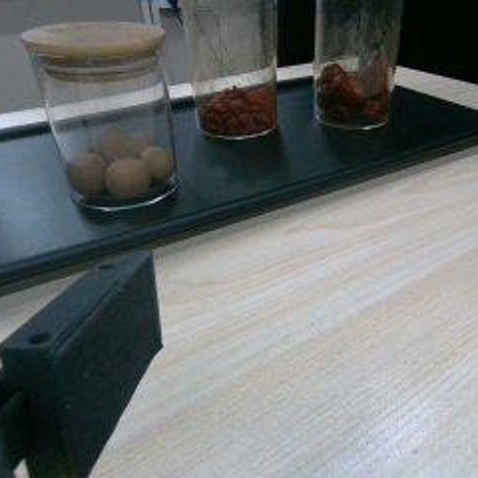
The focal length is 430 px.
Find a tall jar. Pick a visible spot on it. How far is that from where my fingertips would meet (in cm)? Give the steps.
Where the fingertips would meet: at (337, 268), depth ≈ 11.4 cm
Tall jar: at (96, 58), depth ≈ 19.6 cm
Forward = object depth - fingertip depth = 19.6 - 11.4 = 8.2 cm
Right of the fingertips ≈ -10.2 cm
Down from the fingertips ≈ -9.0 cm
Straight-line distance = sqrt(forward^2 + right^2 + down^2) = sqrt(8.2^2 + (-10.2)^2 + (-9.0)^2) = 15.9 cm
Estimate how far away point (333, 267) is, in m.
0.212
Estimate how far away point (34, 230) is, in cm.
22.3
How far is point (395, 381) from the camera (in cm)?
15.7
